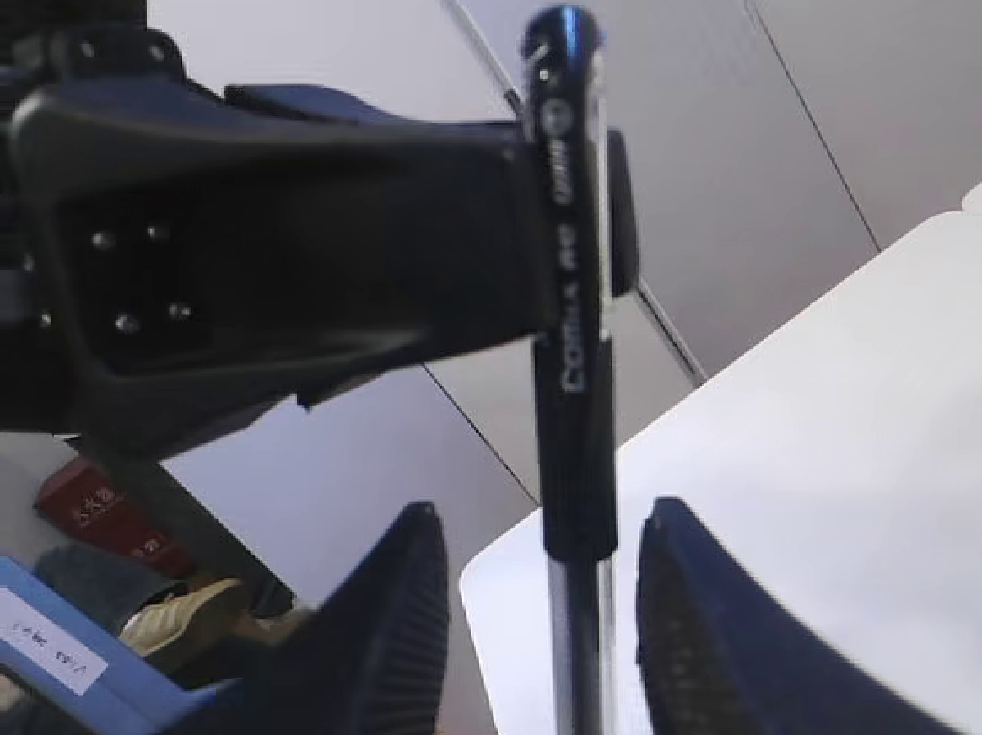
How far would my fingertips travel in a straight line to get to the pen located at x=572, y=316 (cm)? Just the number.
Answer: 4.2
